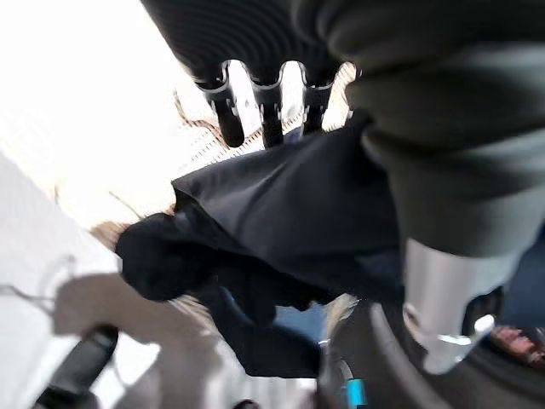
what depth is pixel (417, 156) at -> ~61 mm.
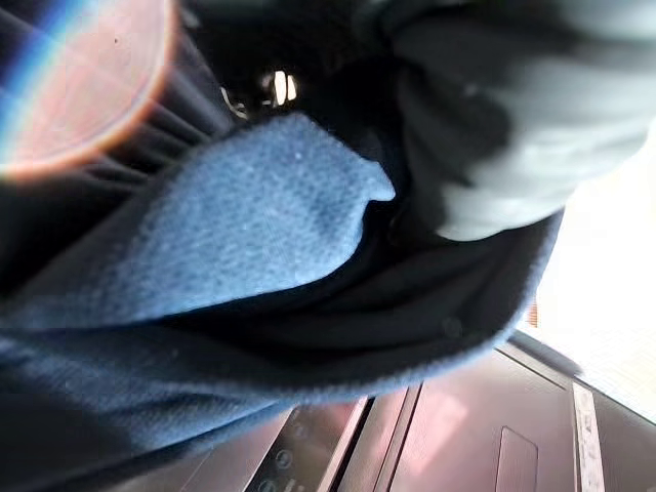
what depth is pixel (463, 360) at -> ~70 mm.
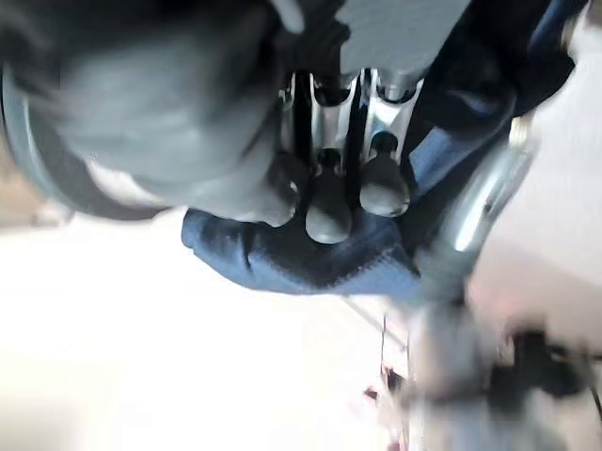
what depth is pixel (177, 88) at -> ~51 mm.
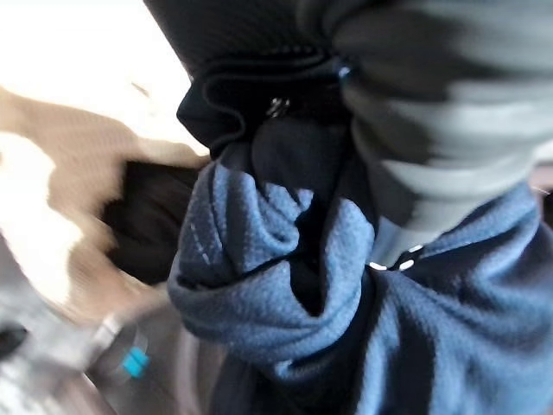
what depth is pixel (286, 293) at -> ~61 mm.
